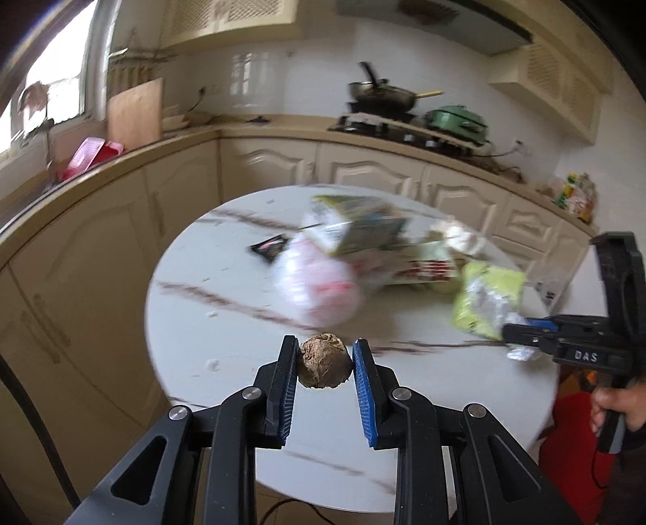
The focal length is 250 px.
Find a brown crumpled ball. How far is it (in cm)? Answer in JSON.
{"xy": [325, 360], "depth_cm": 10.5}
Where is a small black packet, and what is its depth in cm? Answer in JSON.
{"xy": [269, 246], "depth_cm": 28.5}
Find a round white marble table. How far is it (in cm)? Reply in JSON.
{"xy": [226, 323], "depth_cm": 19.2}
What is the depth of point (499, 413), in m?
0.143
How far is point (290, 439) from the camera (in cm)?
12.7
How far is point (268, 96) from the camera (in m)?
0.995
